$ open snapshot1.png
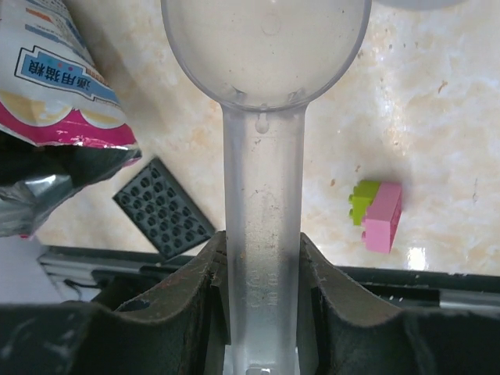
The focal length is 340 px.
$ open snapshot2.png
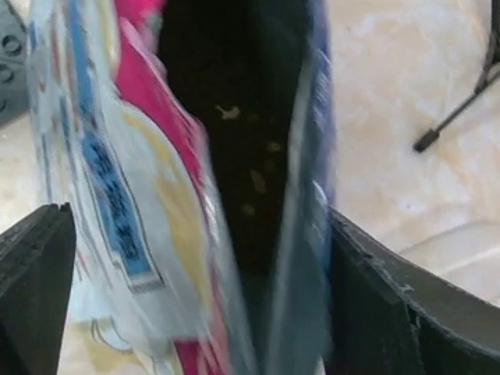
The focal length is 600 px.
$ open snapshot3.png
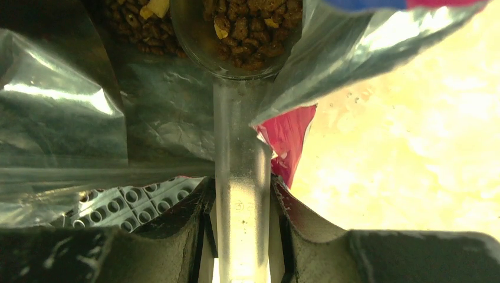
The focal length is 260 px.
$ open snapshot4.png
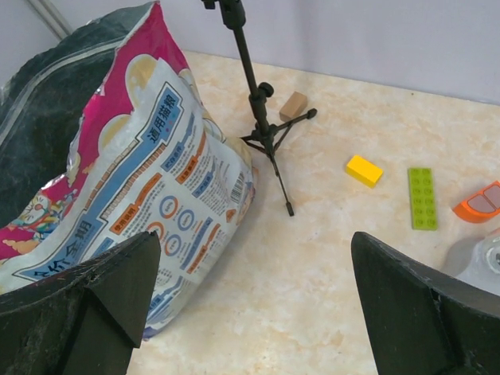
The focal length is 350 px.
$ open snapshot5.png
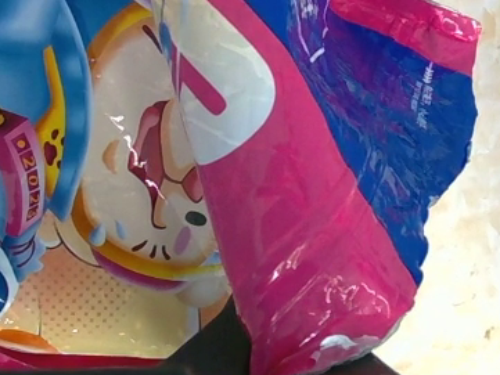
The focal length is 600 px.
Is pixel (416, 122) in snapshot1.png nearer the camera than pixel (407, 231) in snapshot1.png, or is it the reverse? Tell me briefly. Pixel (416, 122) in snapshot1.png, it seems.
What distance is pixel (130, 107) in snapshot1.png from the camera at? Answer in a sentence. I'd estimate 42.6 centimeters.
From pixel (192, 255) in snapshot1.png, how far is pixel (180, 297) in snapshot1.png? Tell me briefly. 44.9 centimeters
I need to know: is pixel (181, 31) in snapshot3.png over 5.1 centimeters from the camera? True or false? True
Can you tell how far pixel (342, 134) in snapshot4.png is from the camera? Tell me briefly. 57.4 centimeters, roughly.
